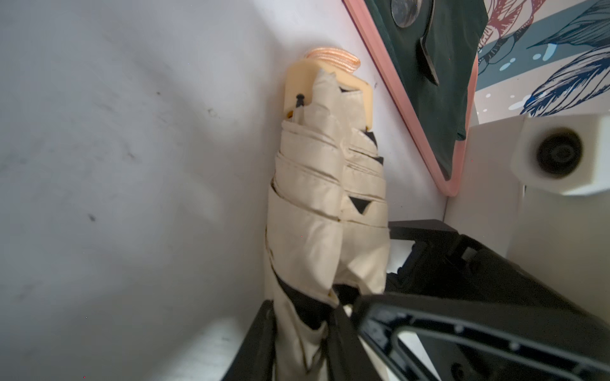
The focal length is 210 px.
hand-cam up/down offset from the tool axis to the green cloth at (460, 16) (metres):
up 0.152
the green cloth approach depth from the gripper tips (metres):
0.306
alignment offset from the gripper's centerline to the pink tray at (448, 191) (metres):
right 0.188, down 0.041
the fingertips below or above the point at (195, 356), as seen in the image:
above
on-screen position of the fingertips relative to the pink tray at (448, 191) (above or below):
below
